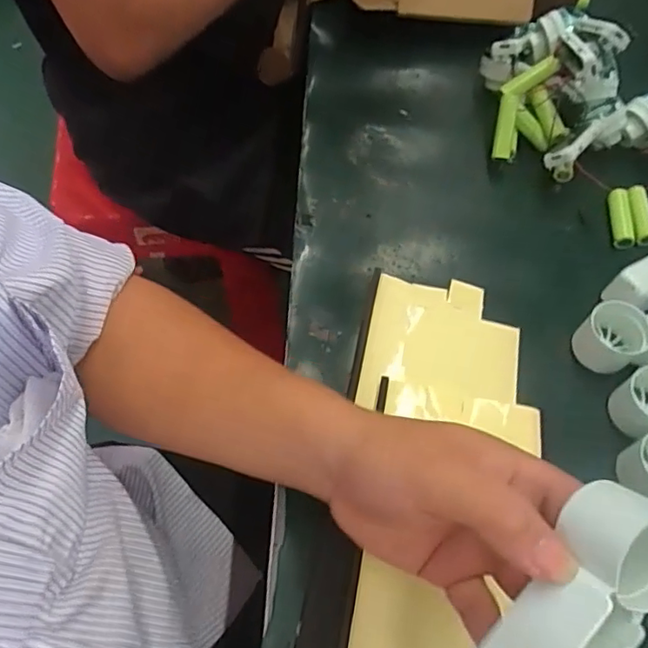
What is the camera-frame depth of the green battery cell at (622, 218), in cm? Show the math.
Edges: (616, 188), (625, 248)
Real size across the line of sight ≈ 4.8 cm
Size in pixels = sqrt((625 - 616)^2 + (248 - 188)^2) = 61 px
Focal length ≈ 570 px
Distance from the camera = focal length * real size / size in pixels = 570 * 4.8 / 61 = 44.9 cm
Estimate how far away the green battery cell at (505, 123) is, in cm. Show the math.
Edges: (512, 95), (502, 160)
Real size across the line of sight ≈ 5.4 cm
Size in pixels = sqrt((512 - 502)^2 + (160 - 95)^2) = 66 px
Distance from the camera = focal length * real size / size in pixels = 570 * 5.4 / 66 = 46.6 cm
